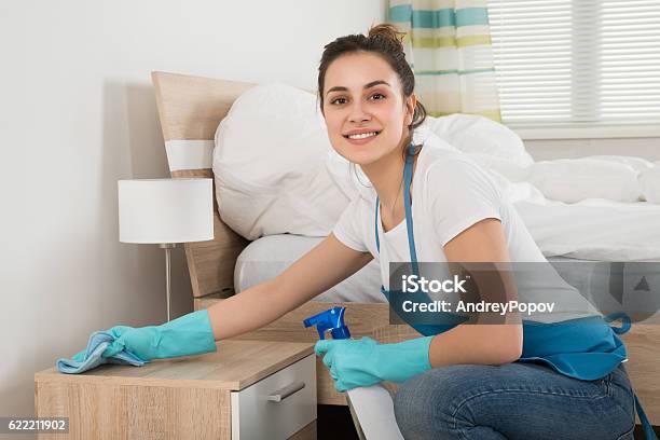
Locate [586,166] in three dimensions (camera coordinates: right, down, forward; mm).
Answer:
(733, -153, 2555)

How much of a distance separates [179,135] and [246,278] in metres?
0.38

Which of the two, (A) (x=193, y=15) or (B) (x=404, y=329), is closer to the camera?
(B) (x=404, y=329)

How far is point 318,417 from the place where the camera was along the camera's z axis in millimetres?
2500

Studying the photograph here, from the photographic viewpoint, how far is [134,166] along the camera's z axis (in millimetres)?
2158

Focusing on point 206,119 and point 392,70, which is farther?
point 206,119

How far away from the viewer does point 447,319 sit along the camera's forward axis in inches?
59.5

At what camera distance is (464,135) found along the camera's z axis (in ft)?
10.2

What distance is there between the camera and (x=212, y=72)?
254cm

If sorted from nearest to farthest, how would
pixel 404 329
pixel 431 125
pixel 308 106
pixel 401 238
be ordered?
pixel 401 238 < pixel 404 329 < pixel 308 106 < pixel 431 125

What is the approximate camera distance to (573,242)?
1969 millimetres

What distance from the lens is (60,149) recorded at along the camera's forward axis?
189 cm

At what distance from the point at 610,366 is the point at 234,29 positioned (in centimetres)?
168

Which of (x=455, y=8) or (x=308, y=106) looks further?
(x=455, y=8)

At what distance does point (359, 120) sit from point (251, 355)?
591 mm

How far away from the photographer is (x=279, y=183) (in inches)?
87.0

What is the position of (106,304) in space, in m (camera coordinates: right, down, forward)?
(-0.52, 0.20, 2.06)

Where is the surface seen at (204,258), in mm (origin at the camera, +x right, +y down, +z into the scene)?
(-305, 93, 2170)

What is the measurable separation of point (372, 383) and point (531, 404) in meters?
0.27

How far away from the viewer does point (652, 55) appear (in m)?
3.90

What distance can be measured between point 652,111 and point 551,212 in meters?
2.11

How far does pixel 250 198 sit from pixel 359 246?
626 mm

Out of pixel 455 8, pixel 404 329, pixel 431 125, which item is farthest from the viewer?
pixel 455 8
